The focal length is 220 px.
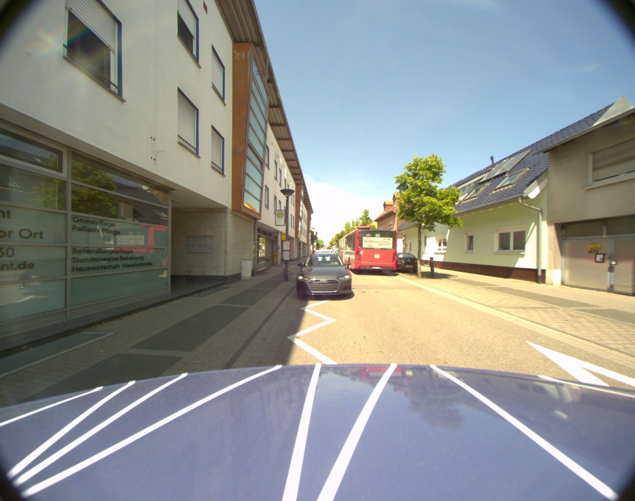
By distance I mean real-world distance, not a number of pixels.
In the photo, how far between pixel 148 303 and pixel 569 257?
50.8 feet

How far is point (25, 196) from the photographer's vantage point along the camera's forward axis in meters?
3.60

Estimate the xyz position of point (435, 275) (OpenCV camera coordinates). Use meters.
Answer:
(7.67, 1.50, 14.70)

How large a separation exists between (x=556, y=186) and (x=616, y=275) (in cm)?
409

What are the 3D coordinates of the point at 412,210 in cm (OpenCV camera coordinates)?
(562, -254, 1336)

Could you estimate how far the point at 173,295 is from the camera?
6.88 meters

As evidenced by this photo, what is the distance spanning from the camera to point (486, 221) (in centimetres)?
1362

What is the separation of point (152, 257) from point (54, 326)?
2.40 m

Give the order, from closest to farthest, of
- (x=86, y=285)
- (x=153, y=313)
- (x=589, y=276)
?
(x=86, y=285) < (x=153, y=313) < (x=589, y=276)

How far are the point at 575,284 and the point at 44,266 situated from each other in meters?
16.2

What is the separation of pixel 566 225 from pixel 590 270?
6.62 ft

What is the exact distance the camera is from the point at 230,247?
943cm

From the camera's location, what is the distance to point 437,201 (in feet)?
38.6

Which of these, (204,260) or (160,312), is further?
(204,260)

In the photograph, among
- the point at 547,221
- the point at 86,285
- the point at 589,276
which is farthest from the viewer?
the point at 547,221

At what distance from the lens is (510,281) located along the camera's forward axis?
11677 millimetres

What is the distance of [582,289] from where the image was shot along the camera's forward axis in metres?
8.93

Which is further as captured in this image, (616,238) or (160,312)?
(616,238)

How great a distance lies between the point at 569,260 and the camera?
9.48 m

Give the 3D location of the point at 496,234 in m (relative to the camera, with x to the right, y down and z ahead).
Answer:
(10.34, -1.06, 12.96)

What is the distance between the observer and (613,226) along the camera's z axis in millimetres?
8043

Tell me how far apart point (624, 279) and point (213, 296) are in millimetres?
14199

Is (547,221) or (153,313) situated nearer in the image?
(153,313)
